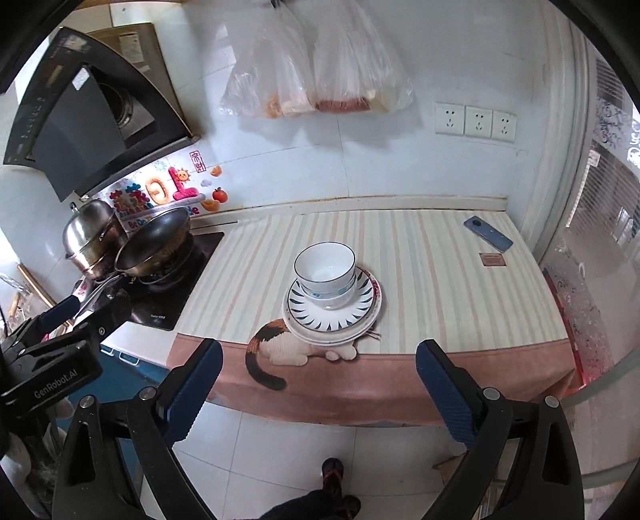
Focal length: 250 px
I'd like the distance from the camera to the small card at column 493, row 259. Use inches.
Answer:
21.3 inches
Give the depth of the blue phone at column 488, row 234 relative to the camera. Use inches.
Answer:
23.5 inches
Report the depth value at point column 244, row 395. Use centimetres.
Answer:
49.0 centimetres
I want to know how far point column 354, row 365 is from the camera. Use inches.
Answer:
17.5 inches
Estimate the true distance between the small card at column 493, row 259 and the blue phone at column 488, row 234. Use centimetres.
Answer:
9.9 centimetres
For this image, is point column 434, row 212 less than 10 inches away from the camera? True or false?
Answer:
False
